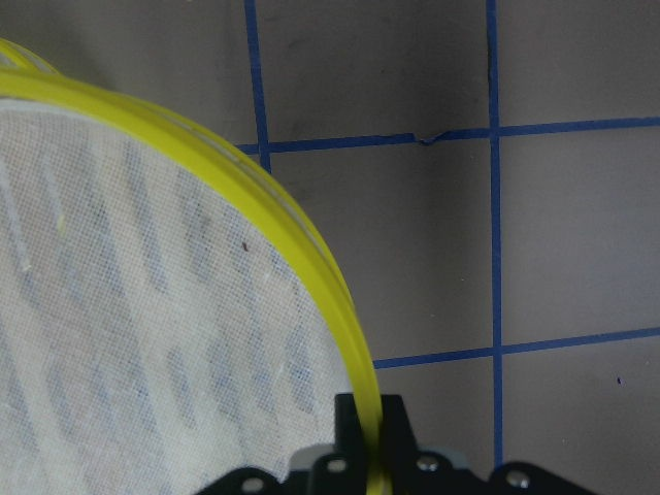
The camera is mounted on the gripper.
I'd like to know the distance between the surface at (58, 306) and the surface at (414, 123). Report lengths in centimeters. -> Straight line: 38.6 cm.
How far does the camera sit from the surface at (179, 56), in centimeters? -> It's about 44.5 cm away.
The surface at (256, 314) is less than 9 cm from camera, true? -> no
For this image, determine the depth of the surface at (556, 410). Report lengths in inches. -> 21.8 in, roughly.
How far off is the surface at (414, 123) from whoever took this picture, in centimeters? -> Somewhere near 47.8 cm.
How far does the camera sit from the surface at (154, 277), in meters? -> The camera is 0.165 m from the surface at (154, 277).
